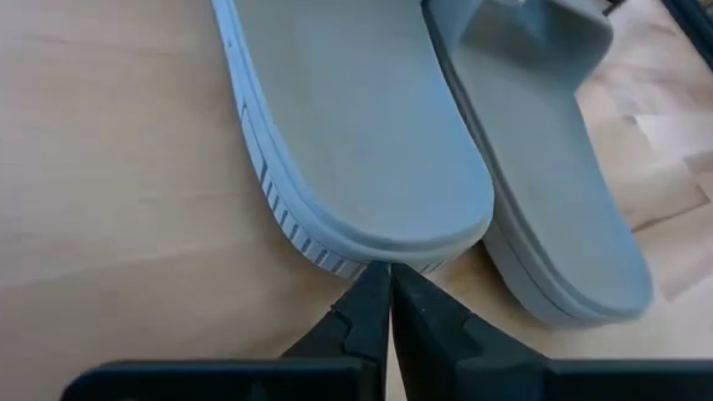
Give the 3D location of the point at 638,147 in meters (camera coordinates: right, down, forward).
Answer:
(0.215, -0.040, 0.297)

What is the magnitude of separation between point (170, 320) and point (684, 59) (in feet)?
1.901

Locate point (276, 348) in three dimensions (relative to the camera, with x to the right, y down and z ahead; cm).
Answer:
(-2.4, 4.5, 11.7)

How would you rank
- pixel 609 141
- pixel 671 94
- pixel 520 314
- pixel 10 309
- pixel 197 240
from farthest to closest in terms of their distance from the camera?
pixel 671 94
pixel 609 141
pixel 520 314
pixel 197 240
pixel 10 309

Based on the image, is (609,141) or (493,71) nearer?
(493,71)

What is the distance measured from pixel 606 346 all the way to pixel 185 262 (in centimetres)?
19.7

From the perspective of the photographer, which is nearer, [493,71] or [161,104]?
[161,104]

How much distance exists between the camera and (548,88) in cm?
20.9

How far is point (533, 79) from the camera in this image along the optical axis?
20.5cm

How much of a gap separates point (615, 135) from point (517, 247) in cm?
20.0

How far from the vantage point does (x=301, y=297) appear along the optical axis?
128 millimetres

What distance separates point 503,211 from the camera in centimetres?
15.2

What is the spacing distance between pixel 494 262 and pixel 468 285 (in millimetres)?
15

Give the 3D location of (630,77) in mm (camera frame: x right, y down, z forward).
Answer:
(242, -109, 348)

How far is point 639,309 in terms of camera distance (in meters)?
0.157

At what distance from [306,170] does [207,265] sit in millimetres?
43

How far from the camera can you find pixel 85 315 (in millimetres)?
98

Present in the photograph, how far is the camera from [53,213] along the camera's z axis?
0.104m

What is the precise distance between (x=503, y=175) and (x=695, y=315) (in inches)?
7.61

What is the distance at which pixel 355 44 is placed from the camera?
14.8 cm

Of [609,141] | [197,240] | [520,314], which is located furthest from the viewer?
[609,141]

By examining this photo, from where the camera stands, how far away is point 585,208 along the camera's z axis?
175mm

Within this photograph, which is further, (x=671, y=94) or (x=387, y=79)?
(x=671, y=94)
